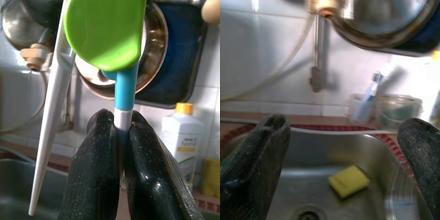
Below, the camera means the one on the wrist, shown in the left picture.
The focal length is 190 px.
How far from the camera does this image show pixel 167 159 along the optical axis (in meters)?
0.064

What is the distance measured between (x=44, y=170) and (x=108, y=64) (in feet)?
0.230

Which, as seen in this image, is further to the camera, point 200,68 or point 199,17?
point 200,68

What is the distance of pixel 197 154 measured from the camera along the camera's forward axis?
0.445 m

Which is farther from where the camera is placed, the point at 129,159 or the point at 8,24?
the point at 8,24

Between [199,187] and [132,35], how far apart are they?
547mm

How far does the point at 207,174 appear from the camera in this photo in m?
0.484

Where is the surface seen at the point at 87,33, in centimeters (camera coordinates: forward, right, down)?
(6.2, -0.8, -2.6)

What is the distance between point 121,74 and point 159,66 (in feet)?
1.308

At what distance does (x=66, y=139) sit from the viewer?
0.612 metres

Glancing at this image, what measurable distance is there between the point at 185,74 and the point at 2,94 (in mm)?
616

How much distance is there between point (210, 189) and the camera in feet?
1.585

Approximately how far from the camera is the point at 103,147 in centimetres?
6.5

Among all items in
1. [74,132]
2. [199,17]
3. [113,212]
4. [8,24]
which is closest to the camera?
[113,212]

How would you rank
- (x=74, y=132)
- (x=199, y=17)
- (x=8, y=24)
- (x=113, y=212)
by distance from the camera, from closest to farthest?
(x=113, y=212) → (x=199, y=17) → (x=8, y=24) → (x=74, y=132)

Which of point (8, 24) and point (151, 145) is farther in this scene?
point (8, 24)

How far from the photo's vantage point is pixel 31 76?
624 millimetres

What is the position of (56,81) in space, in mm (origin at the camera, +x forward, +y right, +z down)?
(73, -21, -11)

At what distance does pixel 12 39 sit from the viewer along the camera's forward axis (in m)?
0.490

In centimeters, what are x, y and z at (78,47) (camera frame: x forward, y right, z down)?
(6.3, -1.1, -2.2)

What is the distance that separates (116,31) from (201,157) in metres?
0.534

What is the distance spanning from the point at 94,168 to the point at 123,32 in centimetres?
4.6

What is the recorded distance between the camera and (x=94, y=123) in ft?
0.278
